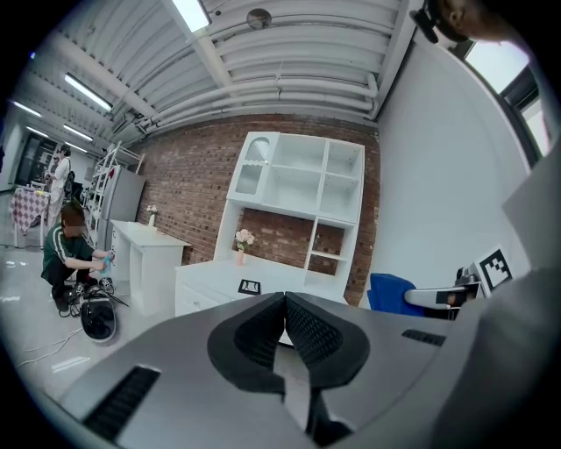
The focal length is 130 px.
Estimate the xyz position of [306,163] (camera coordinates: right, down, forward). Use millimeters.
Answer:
(221, -588, 1178)

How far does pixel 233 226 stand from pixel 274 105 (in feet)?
4.781

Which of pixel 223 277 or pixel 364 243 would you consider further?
pixel 364 243

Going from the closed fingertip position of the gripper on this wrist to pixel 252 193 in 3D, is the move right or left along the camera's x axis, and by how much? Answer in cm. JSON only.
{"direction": "left", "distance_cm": 23.4}

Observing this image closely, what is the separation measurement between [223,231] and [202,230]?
0.547 m

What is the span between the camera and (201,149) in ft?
4.971

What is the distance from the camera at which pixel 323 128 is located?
1.284 meters

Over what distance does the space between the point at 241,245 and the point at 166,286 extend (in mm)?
1003

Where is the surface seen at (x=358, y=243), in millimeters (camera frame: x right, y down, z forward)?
(681, 160, 1110)

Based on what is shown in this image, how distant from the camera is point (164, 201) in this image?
152.7 cm

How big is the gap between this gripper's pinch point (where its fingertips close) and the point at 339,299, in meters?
0.827

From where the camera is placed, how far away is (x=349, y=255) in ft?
2.722

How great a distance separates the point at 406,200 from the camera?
738 millimetres

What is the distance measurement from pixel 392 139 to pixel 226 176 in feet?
5.757

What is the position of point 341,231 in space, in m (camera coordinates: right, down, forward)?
(0.528, 0.048, 1.144)

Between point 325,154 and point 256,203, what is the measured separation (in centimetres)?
64.4

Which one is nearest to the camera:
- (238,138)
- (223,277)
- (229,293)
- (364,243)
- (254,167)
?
(229,293)

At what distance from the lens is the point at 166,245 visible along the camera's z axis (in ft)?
3.421

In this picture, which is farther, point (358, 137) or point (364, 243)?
point (358, 137)

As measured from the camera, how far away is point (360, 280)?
1.072m

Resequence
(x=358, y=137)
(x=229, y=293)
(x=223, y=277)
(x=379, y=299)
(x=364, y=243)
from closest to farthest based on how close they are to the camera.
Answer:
(x=379, y=299) → (x=229, y=293) → (x=223, y=277) → (x=364, y=243) → (x=358, y=137)

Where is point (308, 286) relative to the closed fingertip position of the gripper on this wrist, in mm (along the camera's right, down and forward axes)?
(170, 376, 777)

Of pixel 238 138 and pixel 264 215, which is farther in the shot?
pixel 238 138

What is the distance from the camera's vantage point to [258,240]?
125.2 cm

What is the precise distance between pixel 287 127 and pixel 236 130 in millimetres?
680

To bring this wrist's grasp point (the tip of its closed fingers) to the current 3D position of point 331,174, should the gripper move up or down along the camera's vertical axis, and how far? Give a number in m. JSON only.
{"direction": "up", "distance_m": 0.425}

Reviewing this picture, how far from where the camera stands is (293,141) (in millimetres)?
1040
